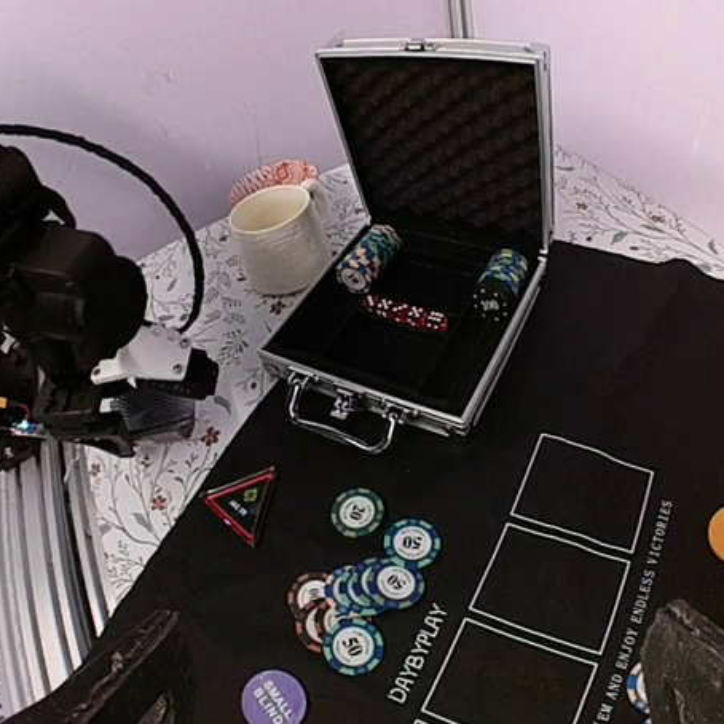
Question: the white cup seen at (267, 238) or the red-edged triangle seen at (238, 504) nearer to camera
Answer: the red-edged triangle

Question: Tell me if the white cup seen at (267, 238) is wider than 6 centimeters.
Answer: yes

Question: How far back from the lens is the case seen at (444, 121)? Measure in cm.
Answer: 44.1 centimeters

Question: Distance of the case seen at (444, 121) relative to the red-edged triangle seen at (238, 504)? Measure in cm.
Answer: 36.6 centimeters

